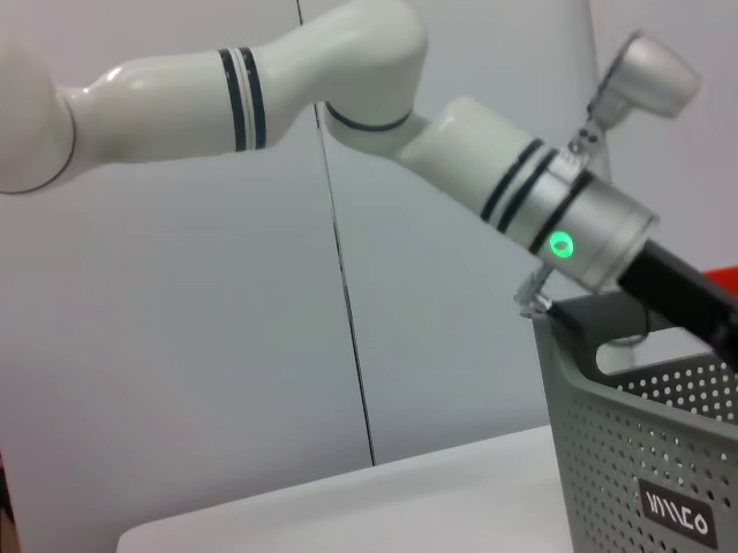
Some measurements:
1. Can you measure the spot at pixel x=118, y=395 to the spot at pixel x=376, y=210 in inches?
~14.6 inches
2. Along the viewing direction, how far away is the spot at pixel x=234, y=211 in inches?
~32.4 inches
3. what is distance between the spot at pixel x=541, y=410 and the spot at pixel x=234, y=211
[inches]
~18.3 inches
